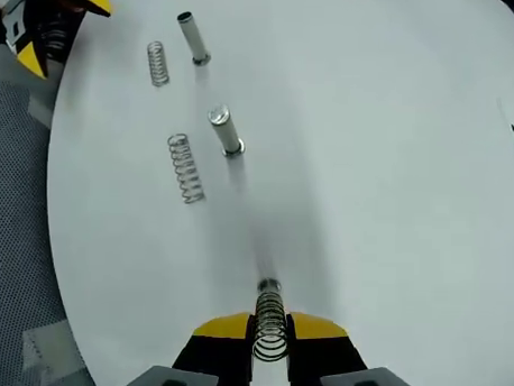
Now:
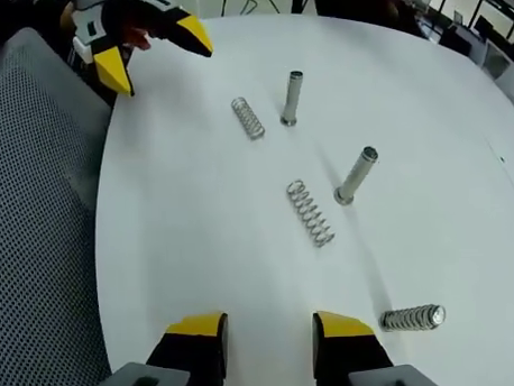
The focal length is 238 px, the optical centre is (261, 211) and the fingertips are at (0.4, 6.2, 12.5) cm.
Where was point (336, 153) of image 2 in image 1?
[244, 98]
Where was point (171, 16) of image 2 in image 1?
out of view
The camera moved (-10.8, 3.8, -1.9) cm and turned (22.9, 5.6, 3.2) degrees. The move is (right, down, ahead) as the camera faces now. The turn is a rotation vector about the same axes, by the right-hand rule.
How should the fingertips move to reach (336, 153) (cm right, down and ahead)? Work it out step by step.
Same point in image 1: (244, 98)
Lens distortion: small
Corrected for the turn = (244, 98) rotated by (-22.9, -5.6, -3.2) degrees = (220, 202)
Disparity in x = 220 - 336 = -116 px
Pixels from centre = 220 - 261 = -41 px
Depth = (focal length · move right - pixels from centre · move ahead) / disparity = (238 · (-10.8) - (-41) · (-1.9)) / (-116) = (-2570.4 - 77.9) / (-116) = -2648.3 / (-116) = 22.8 cm
Right of the camera ≈ 7.5 cm
Down from the camera ≈ -5.9 cm
Offset = (right, down, depth) - fingertips = (7.5, -5.9, 22.8) - (0.4, 6.2, 12.5) = (7.1, -12.1, 10.3) cm
Is that point where the fingertips would close? no
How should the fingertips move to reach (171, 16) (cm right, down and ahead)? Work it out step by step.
Same point in image 1: out of view, so can't triangulate
Estimated depth ≈ 14.6 cm
Right of the camera ≈ -8.1 cm
Down from the camera ≈ -17.4 cm
Offset = (right, down, depth) - fingertips = (-8.1, -17.4, 14.6) - (0.4, 6.2, 12.5) = (-8.5, -23.6, 2.1) cm
Is that point where the fingertips would close? no
